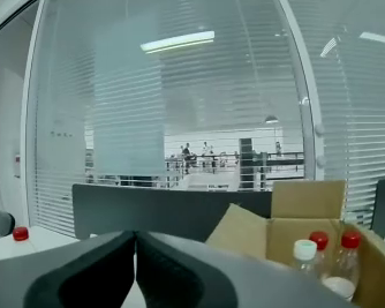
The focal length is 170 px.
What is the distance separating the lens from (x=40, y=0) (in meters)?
0.620

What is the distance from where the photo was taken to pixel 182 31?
1.957 feet

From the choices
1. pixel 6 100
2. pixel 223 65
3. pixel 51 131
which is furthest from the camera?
pixel 6 100

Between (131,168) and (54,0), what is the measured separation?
1201 mm

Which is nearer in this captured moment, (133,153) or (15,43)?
(133,153)

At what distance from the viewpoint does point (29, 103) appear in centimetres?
63.1

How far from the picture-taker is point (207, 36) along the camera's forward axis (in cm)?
59.0

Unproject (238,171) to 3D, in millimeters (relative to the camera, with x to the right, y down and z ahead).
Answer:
(155, 57, 600)

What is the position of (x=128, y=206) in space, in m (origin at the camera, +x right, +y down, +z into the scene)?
(-0.211, 0.183, 0.558)

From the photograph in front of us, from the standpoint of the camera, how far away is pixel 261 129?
0.590m

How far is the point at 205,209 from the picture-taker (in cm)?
54.0

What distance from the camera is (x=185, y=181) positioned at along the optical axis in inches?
24.48

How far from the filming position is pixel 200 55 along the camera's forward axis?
59.7 cm

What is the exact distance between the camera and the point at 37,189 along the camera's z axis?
666 millimetres

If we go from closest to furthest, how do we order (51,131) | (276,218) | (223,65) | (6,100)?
(276,218), (223,65), (51,131), (6,100)

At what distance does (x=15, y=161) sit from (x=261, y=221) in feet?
7.580

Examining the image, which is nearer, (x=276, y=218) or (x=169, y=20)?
(x=276, y=218)

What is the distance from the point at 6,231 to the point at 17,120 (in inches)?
89.79

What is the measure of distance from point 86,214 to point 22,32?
8.737 ft

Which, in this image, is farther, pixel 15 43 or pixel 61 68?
pixel 15 43

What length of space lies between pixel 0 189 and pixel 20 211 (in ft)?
1.174

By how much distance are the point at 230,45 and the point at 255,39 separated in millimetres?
96

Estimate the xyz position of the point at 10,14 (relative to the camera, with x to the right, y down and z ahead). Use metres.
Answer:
(-1.406, -1.220, 0.663)
